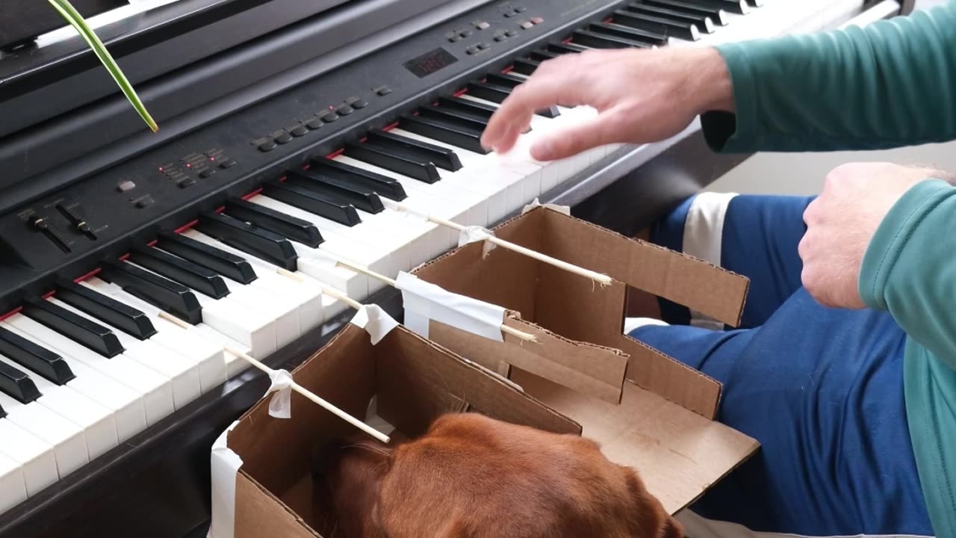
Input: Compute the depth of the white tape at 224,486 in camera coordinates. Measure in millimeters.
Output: around 1077 millimeters
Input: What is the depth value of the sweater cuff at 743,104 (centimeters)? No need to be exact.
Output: around 129 centimeters
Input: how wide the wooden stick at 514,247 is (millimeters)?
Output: around 4 millimeters
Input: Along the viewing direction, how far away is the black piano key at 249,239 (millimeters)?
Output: around 1235 millimeters
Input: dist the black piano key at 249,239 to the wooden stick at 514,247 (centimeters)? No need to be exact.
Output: around 21 centimeters
